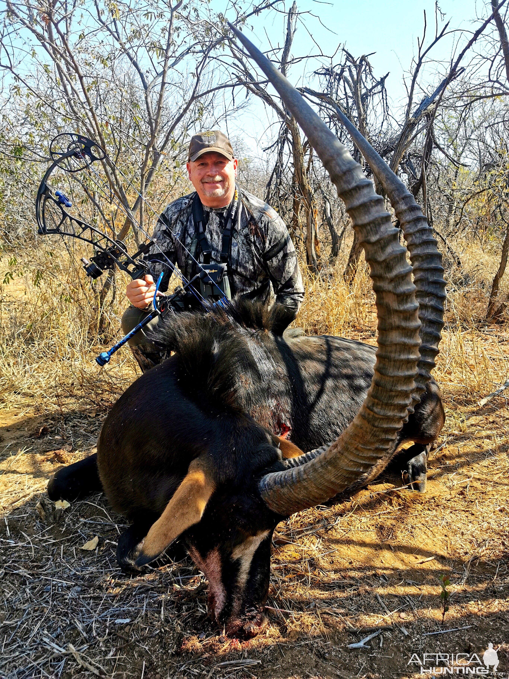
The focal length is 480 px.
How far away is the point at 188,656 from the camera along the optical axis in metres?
2.07

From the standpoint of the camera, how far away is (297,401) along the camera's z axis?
119 inches

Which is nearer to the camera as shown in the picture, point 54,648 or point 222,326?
point 54,648

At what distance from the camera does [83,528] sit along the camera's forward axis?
295cm

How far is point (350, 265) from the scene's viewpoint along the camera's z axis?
6.90m

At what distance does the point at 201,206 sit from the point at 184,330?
1992 millimetres

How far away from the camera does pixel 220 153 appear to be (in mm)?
3984

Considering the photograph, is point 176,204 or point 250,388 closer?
point 250,388

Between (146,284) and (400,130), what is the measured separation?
22.8ft

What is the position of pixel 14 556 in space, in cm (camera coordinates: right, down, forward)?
(-135, 122, 273)

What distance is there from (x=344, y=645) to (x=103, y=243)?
593cm

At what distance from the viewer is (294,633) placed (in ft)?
7.21

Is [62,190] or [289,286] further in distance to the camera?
[62,190]

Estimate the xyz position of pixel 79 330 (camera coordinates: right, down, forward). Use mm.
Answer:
(-1950, -103, 5387)

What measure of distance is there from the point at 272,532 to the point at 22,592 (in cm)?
139

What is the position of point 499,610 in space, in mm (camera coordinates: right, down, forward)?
(1165, 1287, 2297)

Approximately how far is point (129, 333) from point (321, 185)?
22.9 feet

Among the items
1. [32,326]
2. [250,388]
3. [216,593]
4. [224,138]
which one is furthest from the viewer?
[32,326]

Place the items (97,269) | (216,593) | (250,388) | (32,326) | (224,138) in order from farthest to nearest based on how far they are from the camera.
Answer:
(32,326), (224,138), (97,269), (250,388), (216,593)

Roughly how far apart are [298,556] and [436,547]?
0.80 metres

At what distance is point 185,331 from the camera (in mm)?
2576

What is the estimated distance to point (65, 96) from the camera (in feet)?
17.1

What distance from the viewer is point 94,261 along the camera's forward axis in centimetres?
346
